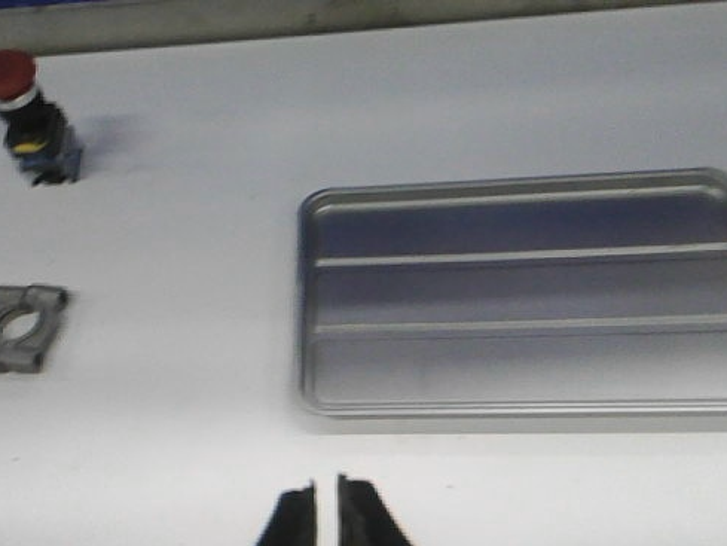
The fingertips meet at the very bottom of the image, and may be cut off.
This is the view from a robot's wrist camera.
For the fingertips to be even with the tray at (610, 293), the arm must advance 0.260m.
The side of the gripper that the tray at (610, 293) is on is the right.
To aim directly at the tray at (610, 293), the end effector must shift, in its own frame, down.
